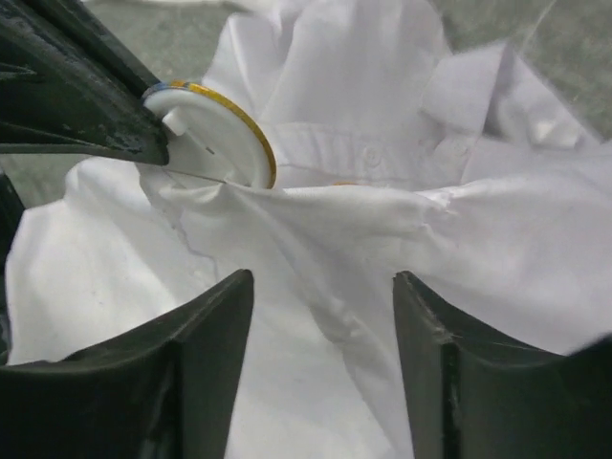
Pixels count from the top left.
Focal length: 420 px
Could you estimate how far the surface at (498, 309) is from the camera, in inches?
8.6
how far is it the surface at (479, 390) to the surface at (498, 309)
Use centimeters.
18.1
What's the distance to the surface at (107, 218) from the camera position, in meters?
0.401
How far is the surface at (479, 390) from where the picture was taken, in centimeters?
5.7
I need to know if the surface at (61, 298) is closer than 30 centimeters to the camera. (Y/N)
N.
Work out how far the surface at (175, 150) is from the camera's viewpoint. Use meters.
0.124
